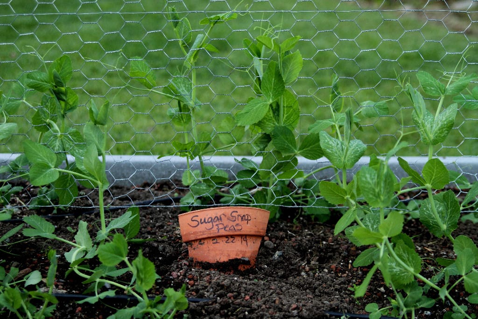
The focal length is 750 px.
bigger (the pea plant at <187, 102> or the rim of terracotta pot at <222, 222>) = pea plant
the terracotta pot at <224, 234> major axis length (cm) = 9.7
